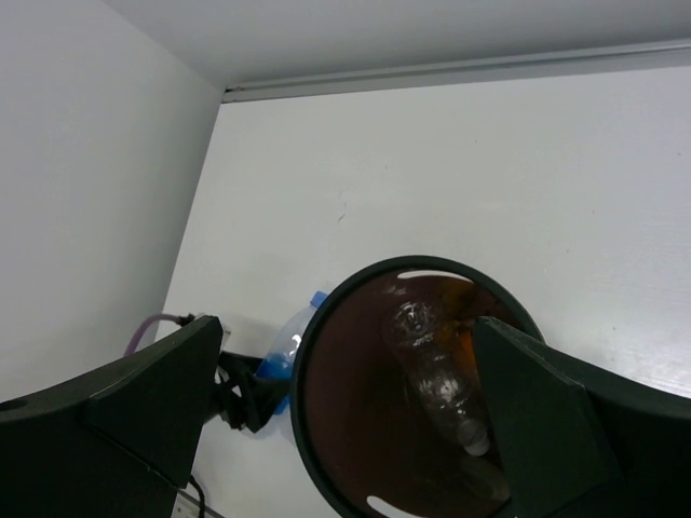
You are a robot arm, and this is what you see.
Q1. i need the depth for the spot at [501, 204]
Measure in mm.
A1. The camera is 535 mm from the spot at [501, 204].

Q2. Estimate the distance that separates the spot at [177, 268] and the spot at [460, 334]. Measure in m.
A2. About 0.595 m.

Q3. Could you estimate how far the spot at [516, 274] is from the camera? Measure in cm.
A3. Somewhere near 50.8 cm.

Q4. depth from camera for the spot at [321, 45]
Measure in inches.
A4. Roughly 27.2 in.

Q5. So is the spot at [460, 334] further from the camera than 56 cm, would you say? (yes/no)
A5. no

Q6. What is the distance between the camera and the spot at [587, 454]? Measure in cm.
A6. It's roughly 7.8 cm from the lens.

